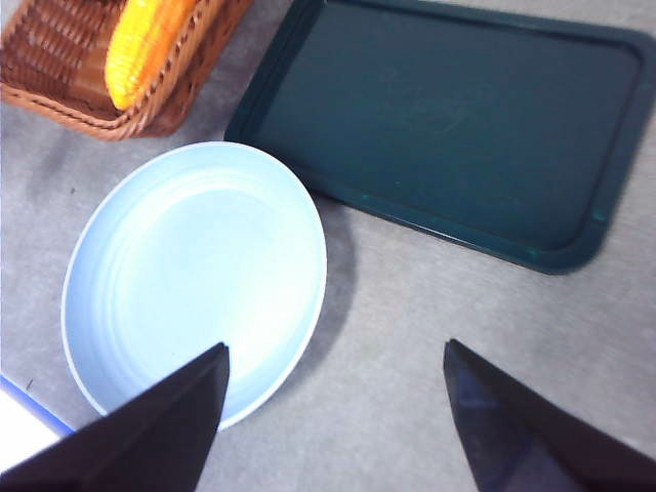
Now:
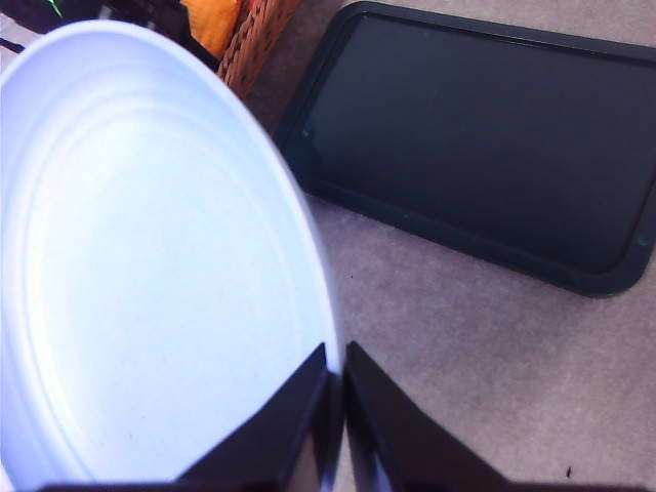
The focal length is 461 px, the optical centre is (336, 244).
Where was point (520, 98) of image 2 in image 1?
[479, 79]
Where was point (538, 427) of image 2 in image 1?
hidden
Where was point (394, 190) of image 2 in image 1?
[353, 171]
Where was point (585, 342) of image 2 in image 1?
[544, 320]
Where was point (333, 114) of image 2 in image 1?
[293, 97]
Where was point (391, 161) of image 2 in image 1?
[351, 143]
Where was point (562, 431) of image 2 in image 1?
hidden
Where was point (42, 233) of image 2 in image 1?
out of view
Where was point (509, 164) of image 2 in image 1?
[468, 143]
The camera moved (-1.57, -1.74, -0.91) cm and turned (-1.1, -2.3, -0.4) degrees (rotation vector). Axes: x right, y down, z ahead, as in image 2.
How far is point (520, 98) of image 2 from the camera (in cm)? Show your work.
In image 1: (479, 79)
Lens distortion: small
Corrected for the turn = (479, 79) rotated by (1.1, 2.3, 0.4) degrees = (502, 68)
Disparity in y = 68 - 98 = -30 px
Pixels from centre = 68 - 244 = -176 px
Depth = (focal length · move down - pixels from centre · move ahead) / disparity = (461 · (-1.74) - (-176) · (-0.91)) / (-30) = (-802.14 - 160.16) / (-30) = -962.3 / (-30) = 32.1 cm
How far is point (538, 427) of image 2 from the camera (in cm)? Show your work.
In image 1: hidden, so can't triangulate
Depth ≈ 25.7 cm
